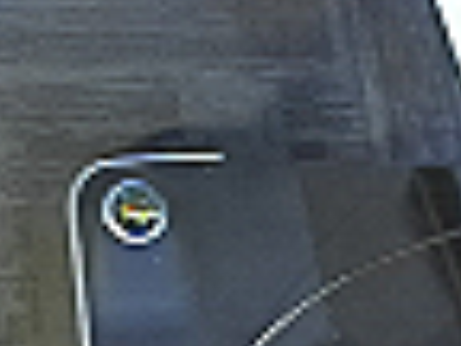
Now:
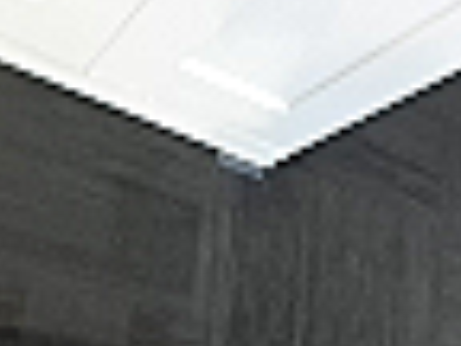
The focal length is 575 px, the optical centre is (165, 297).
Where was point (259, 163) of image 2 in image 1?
out of view
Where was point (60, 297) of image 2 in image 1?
[209, 89]
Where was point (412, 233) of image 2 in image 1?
out of view
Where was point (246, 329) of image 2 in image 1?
[400, 79]
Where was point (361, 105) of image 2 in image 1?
out of view
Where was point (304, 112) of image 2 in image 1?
out of view
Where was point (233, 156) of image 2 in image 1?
out of view
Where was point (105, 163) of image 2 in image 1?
out of view
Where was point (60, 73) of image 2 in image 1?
out of view
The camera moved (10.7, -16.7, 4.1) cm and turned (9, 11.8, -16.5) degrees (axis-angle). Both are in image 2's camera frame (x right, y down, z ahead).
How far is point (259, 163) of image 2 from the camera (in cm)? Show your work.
Same point in image 1: out of view, so can't triangulate
Depth by eye ~ 107.6 cm
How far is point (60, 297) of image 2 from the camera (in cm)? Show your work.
Same point in image 1: (209, 89)
Lens distortion: small
Without the rotation = (209, 89) rotated by (-9, -11.8, 16.5) degrees = (134, 189)
Disparity in y = 189 - 297 = -108 px
Pixels from centre = 189 - 297 = -108 px
Depth = (focal length * move down - pixels from centre * move ahead) / disparity = (575 * (-16.7) - (-108) * 4.1) / (-108) = (-9602.5 - (-442.8)) / (-108) = -9159.7 / (-108) = 84.8 cm
